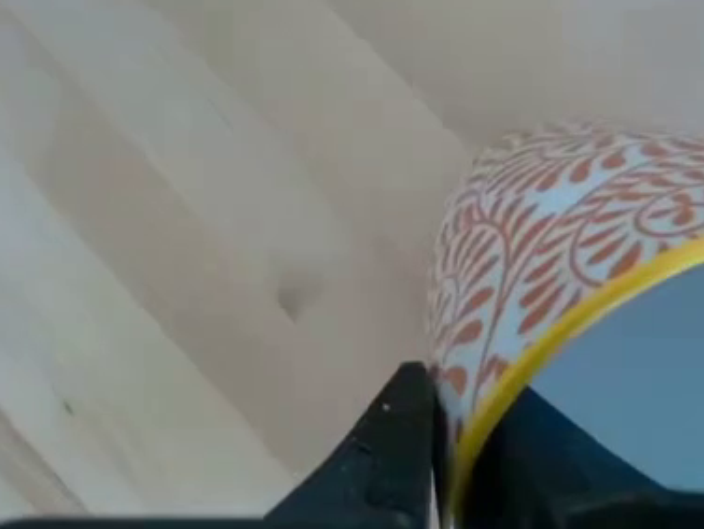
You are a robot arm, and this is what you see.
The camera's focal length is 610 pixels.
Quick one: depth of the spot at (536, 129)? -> 8.1 inches
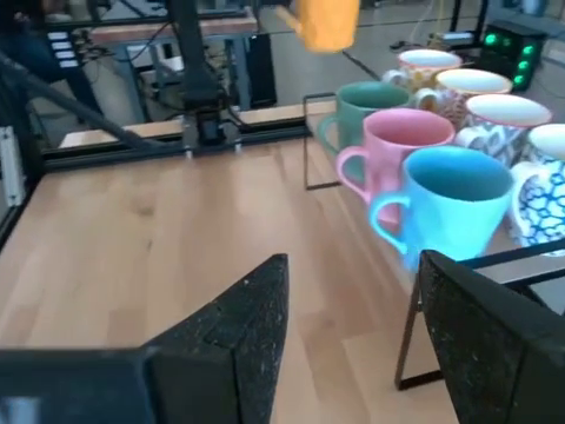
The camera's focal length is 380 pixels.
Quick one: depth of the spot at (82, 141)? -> 36.0 inches
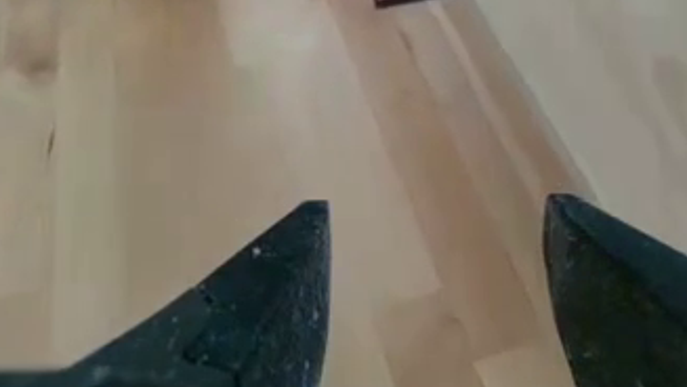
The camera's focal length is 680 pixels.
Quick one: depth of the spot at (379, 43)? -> 22.3 inches
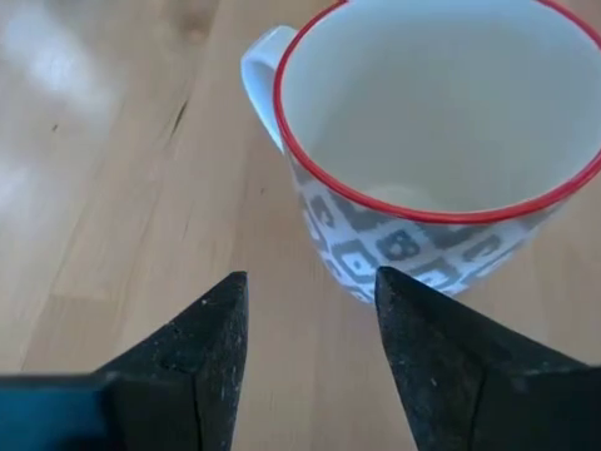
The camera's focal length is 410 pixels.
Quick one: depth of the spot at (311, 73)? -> 5.0 inches
